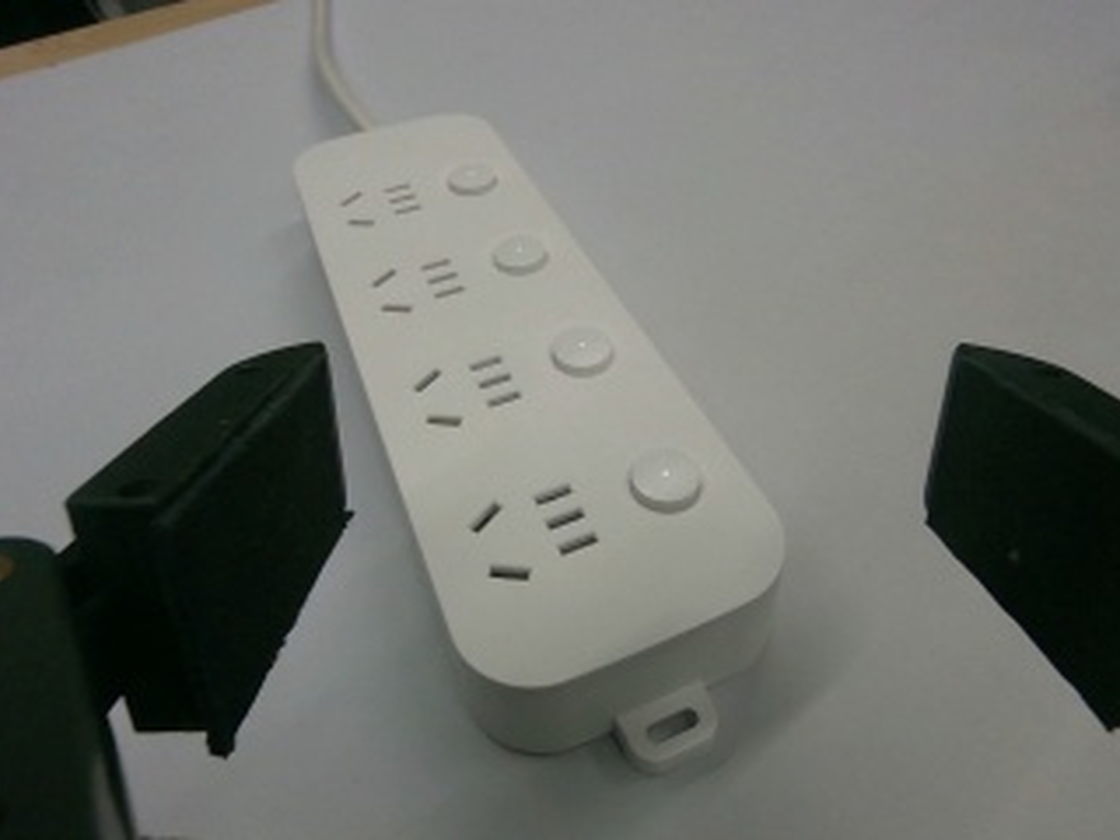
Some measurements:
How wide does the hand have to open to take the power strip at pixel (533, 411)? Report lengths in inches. 2.6 inches.
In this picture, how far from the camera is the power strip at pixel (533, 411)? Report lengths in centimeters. 17.1 centimeters.
